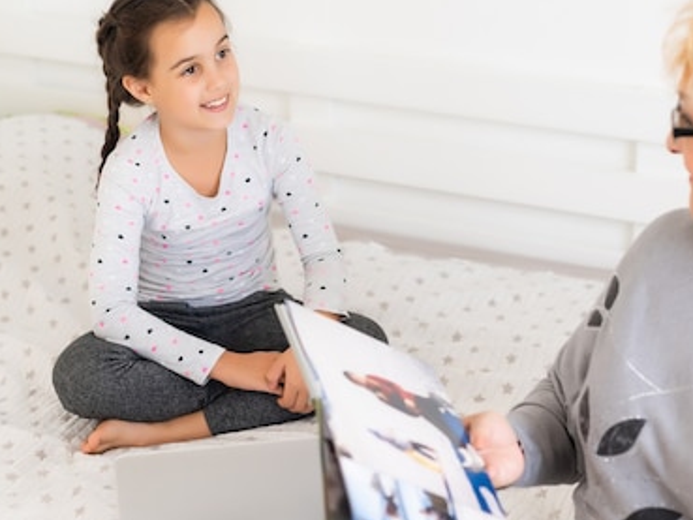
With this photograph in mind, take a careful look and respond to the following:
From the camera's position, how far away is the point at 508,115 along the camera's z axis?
2.32 meters

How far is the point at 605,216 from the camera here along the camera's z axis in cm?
231

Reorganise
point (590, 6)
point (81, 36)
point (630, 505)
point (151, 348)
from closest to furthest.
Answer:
1. point (630, 505)
2. point (151, 348)
3. point (590, 6)
4. point (81, 36)

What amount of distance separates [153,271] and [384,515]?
96 cm

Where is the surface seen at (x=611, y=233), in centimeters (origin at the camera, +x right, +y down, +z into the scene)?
(44, -4, 235)

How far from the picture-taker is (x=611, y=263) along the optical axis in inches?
92.8

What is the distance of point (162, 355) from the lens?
6.07 feet

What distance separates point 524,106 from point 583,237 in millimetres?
246

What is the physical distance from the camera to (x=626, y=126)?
7.34ft

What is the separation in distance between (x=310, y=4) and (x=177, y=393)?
2.84 feet

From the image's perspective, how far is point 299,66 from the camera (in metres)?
2.45

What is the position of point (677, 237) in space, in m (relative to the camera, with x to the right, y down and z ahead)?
(0.29, -0.02, 1.26)

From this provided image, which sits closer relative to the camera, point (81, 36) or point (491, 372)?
point (491, 372)

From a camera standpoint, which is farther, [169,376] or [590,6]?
[590,6]

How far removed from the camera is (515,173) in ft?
7.72

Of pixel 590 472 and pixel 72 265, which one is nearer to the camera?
pixel 590 472

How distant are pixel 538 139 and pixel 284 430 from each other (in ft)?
2.46

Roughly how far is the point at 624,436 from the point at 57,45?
174 cm

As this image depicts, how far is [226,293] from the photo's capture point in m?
1.96

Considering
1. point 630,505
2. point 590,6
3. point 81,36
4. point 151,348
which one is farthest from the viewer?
point 81,36

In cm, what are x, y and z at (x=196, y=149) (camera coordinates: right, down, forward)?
(-20, -15, 190)

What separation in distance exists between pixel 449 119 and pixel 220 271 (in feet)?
2.04

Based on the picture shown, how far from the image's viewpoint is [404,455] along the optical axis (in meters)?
1.15
